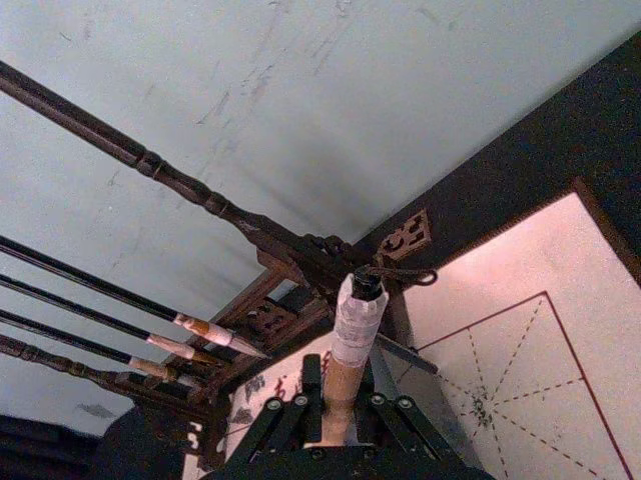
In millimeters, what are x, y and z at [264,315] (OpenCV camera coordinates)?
(-40, 57, 298)

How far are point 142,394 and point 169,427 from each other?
0.043m

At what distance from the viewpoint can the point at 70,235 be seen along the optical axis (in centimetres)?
41.5

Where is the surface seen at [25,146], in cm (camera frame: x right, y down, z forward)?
(-25.2, -8.1, 33.7)

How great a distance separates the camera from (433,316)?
0.895 feet

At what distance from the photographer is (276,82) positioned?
29.0cm

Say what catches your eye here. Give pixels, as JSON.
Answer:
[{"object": "whitish end cap", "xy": [354, 318]}]

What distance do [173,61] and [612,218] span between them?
295mm

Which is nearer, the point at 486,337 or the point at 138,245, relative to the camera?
the point at 486,337

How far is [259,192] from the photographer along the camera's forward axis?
1.203 feet

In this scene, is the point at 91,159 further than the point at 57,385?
No

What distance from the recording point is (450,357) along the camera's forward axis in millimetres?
246

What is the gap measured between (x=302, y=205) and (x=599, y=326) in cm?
25.2

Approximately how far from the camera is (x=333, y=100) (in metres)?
0.300

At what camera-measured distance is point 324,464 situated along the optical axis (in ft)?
0.349

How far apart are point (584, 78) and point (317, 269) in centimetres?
22.7

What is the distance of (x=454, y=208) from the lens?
311mm

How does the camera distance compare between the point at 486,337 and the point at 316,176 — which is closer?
the point at 486,337
